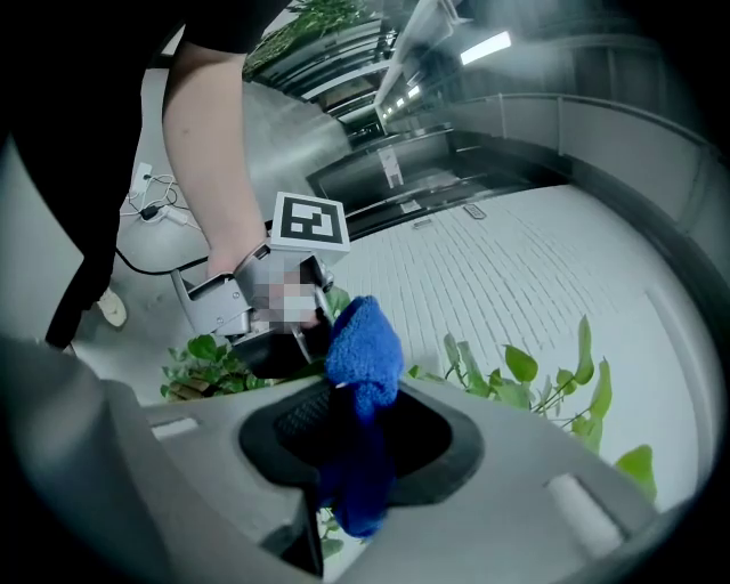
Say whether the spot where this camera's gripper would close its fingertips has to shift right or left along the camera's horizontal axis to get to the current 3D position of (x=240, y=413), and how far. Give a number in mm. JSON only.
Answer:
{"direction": "left", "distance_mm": 43}

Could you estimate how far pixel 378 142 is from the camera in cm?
239.3

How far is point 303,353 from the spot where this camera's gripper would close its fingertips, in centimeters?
4.5

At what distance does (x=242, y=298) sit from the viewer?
4.55 inches

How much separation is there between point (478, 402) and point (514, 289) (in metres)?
1.006

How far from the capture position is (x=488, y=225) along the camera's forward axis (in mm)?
1096

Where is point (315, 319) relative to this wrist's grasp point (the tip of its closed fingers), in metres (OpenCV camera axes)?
(-0.033, -0.031, 0.026)

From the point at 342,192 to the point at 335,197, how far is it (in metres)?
0.174

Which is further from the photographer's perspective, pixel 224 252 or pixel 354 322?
pixel 224 252

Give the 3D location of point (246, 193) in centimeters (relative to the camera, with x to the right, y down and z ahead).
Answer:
(-10.4, -8.6, 12.2)

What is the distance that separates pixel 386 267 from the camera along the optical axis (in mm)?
1248

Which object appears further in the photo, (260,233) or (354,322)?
(260,233)

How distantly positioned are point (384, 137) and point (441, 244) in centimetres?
272.0

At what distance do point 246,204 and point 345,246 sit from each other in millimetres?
95

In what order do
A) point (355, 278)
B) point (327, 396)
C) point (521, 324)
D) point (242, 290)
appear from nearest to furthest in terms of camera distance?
point (327, 396) < point (242, 290) < point (521, 324) < point (355, 278)

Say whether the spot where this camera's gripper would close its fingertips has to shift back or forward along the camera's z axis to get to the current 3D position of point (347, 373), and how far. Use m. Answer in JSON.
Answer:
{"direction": "back", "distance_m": 0.026}

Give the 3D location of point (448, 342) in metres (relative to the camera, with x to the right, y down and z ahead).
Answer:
(0.246, 0.151, 0.470)

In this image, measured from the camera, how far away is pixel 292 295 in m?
0.128

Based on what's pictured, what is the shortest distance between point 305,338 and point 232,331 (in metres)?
0.057

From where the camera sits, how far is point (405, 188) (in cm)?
288.4

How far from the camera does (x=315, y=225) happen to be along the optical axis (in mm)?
137

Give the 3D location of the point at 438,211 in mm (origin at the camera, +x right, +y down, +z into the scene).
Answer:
(677, -743, 1449)

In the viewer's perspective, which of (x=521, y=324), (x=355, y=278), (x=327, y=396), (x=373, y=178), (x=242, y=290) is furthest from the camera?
(x=373, y=178)

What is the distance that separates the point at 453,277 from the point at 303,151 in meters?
3.450

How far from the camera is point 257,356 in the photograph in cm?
13.9

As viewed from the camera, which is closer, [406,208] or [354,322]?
[354,322]

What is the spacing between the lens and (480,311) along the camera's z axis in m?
0.764
